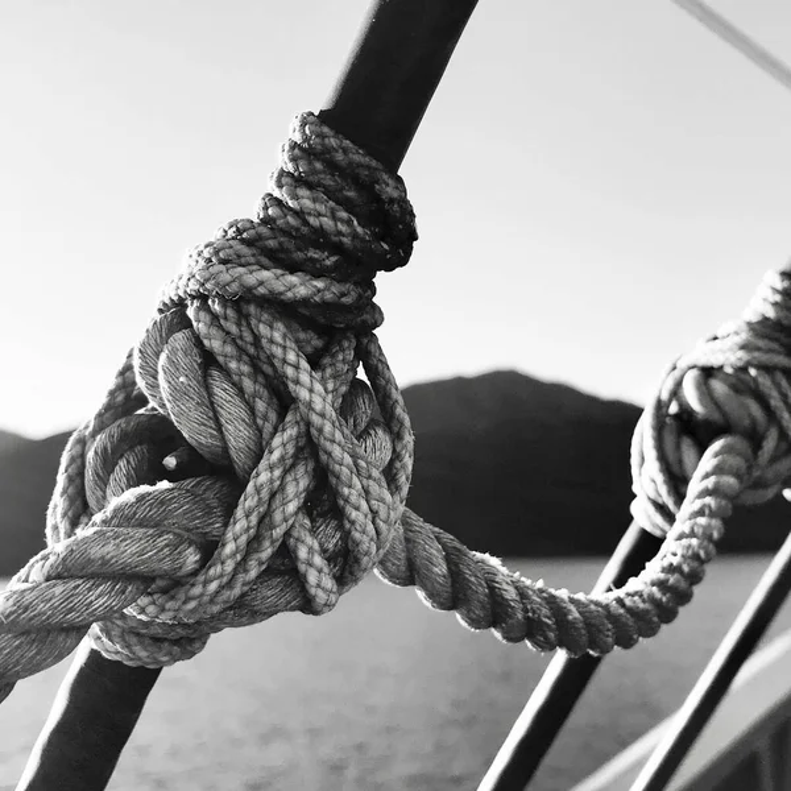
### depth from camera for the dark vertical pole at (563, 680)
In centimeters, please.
97.3 cm

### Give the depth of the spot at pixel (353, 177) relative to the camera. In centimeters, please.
69.2 cm

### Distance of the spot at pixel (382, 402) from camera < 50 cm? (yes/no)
no

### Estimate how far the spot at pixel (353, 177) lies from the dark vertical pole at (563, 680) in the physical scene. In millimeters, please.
493 mm

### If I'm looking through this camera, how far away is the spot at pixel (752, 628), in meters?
1.152 m

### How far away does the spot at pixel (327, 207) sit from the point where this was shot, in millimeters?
685 mm

